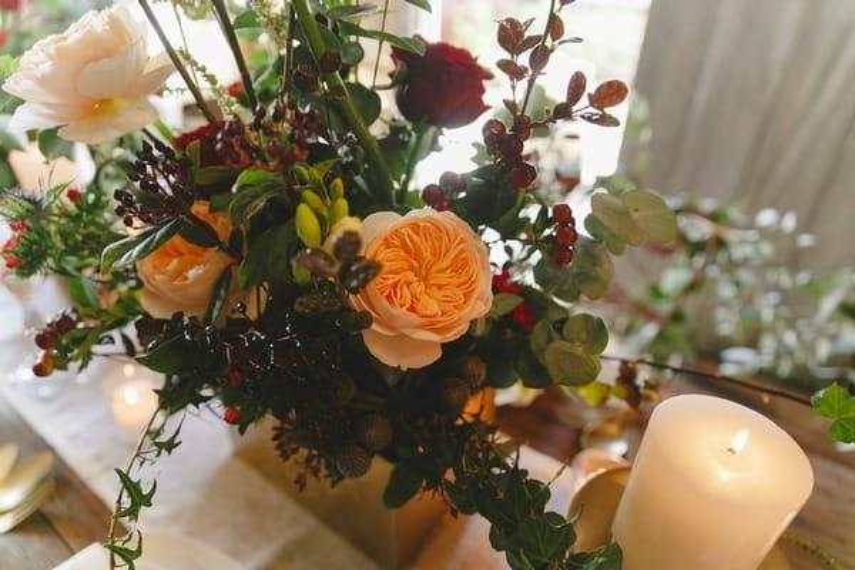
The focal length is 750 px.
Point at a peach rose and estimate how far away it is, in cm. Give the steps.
Location: (422, 284)
Endpoints: (405, 366), (436, 213)
Span in pixels = √((436 − 405)² + (366 − 213)²) = 156 px
Physical span ≈ 8.9 cm
Depth = focal length × physical span ÷ span in pixels = 750 × 8.9 ÷ 156 = 42.8 cm
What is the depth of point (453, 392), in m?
0.52
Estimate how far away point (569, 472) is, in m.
0.69
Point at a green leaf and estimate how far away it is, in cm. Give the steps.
Location: (384, 37)
Endpoints: (339, 24), (426, 49)
Span in pixels = √((426 − 339)² + (49 − 24)²) = 91 px
Physical span ≈ 5.8 cm
Depth = focal length × physical span ÷ span in pixels = 750 × 5.8 ÷ 91 = 47.8 cm
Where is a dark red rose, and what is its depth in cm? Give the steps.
Location: (441, 86)
Endpoints: (392, 59), (486, 106)
Span in pixels = √((486 − 392)² + (106 − 59)²) = 105 px
Physical span ≈ 7.1 cm
Depth = focal length × physical span ÷ span in pixels = 750 × 7.1 ÷ 105 = 50.7 cm
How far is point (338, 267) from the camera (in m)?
0.34
